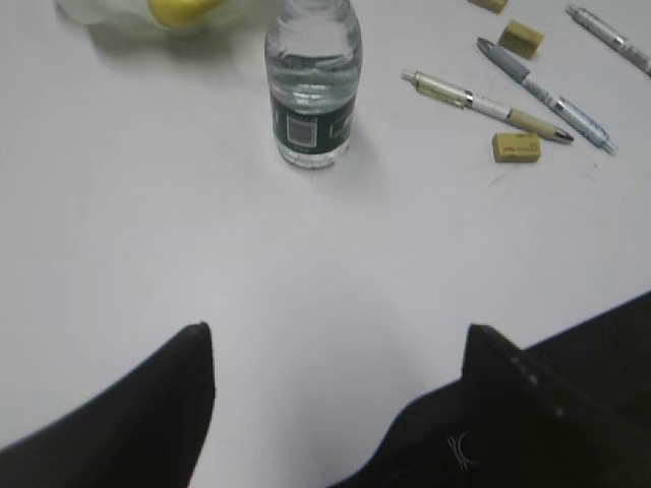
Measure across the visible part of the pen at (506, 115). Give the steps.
True size ≈ 14.7 cm
Edge pixels: (401, 75), (571, 140)
Size in the image = sqrt((571 - 401)^2 + (140 - 75)^2) = 182 px
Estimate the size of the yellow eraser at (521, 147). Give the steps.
True size ≈ 3.5 cm
Edge pixels: (493, 147), (540, 147)
Size in the image = 540 - 493 = 47 px
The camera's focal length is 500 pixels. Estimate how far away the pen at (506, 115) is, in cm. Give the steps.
Distance from the camera = focal length * true size / size in the image = 500 * 14.7 / 182 = 40.4 cm
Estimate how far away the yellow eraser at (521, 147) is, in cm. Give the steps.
Distance from the camera = focal length * true size / size in the image = 500 * 3.5 / 47 = 37.2 cm
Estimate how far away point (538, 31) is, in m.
0.45
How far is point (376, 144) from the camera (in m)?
0.40
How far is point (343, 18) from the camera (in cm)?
26.6
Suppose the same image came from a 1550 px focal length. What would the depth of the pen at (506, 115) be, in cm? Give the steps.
Distance from the camera = focal length * true size / size in the image = 1550 * 14.7 / 182 = 125.2 cm
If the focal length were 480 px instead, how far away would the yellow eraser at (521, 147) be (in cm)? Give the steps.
Distance from the camera = focal length * true size / size in the image = 480 * 3.5 / 47 = 35.7 cm
